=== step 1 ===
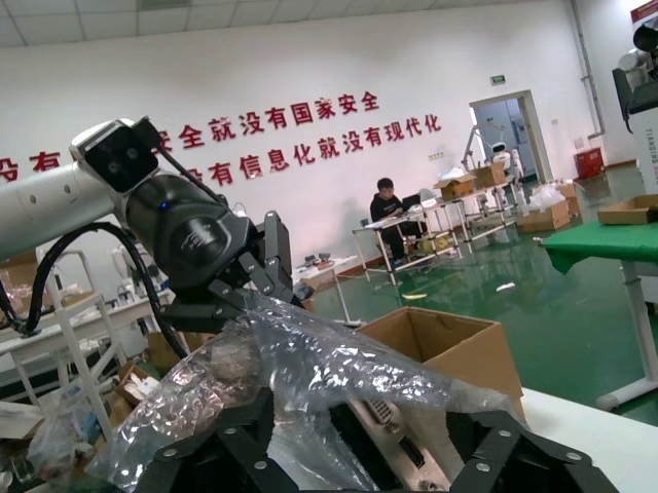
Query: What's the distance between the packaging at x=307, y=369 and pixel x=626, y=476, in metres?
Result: 0.51
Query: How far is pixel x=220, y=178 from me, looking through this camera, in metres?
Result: 4.84
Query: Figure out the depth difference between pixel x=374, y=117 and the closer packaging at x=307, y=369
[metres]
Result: 5.37
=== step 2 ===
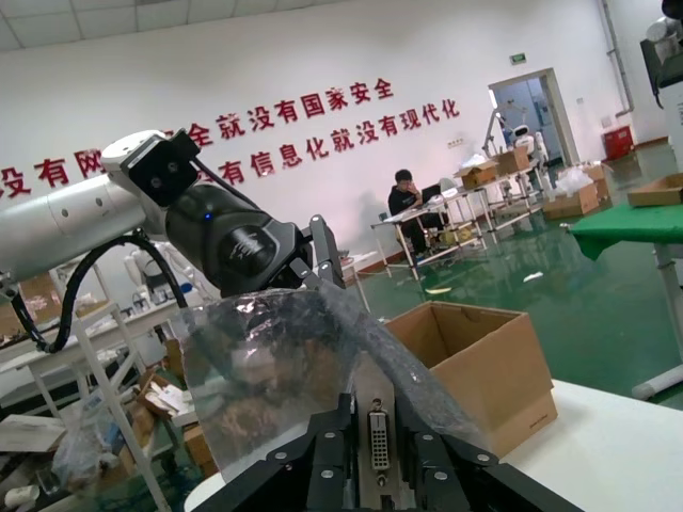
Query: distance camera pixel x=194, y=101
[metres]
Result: 4.71
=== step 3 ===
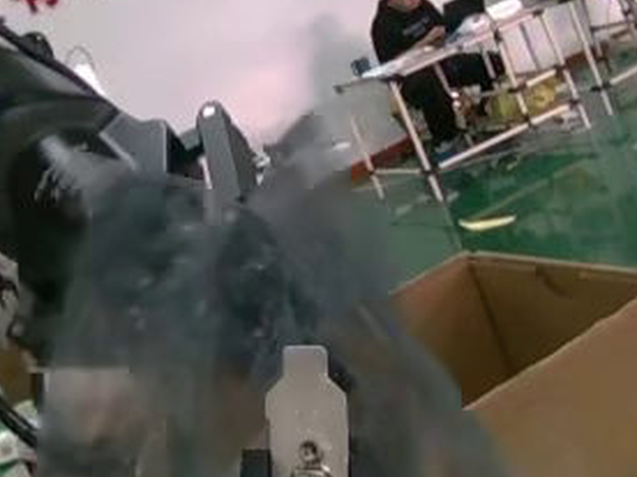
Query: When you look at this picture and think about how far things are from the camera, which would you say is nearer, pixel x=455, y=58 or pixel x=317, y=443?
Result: pixel x=317, y=443
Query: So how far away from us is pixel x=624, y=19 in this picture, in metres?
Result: 5.38
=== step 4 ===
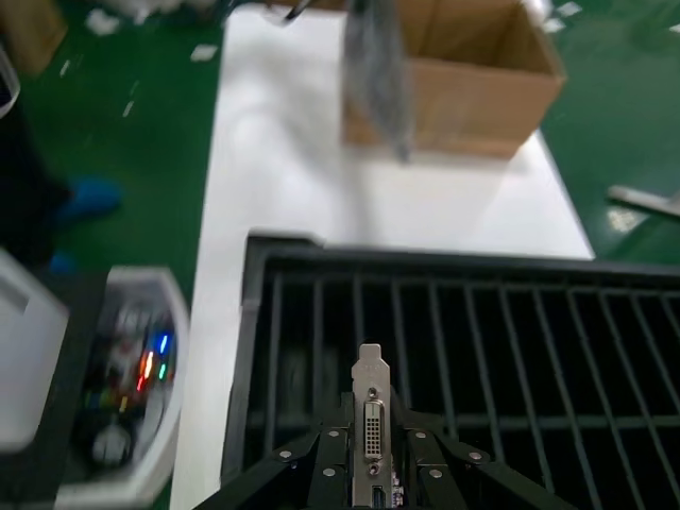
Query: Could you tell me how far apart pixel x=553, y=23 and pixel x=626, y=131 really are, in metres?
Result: 0.93
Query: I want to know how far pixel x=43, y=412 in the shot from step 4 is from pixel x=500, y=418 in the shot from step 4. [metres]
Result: 0.91
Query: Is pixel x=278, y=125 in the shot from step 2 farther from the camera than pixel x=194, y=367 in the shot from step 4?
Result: Yep.
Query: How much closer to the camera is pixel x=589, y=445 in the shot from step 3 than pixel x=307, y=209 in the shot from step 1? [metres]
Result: 4.66
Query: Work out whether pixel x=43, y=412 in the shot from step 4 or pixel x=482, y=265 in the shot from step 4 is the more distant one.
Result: pixel x=43, y=412 in the shot from step 4
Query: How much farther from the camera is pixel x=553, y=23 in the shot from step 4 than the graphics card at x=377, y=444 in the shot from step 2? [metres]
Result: 2.33
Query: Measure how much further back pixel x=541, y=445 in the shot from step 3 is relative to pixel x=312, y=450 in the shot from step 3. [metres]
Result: 0.41
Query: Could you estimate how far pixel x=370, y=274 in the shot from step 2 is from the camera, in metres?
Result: 5.57
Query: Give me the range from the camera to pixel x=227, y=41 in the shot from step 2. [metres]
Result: 4.82
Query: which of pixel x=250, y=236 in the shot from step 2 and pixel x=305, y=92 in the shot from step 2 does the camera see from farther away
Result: pixel x=305, y=92 in the shot from step 2
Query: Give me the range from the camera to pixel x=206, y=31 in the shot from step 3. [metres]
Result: 5.03
